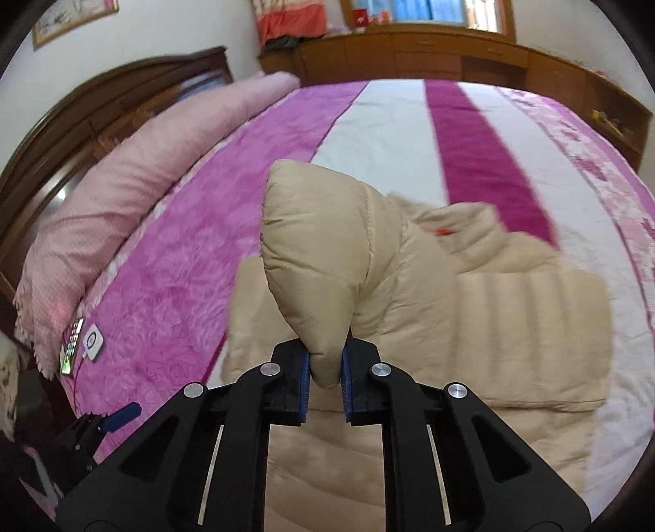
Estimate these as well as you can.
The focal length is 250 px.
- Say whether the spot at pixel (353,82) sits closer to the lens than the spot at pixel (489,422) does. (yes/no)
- no
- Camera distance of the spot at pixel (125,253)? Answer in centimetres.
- The depth is 51.1 centimeters.
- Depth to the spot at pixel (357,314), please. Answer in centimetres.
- Estimated at 14.3 centimeters.
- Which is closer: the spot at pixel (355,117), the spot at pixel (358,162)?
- The spot at pixel (358,162) is the nearer one.
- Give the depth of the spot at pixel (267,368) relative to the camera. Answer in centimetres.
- 7.7 centimeters, roughly.
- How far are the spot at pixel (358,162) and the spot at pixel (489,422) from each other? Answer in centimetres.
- I get 50.5 centimeters.
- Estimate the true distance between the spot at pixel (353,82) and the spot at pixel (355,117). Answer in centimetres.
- 68.8 centimeters
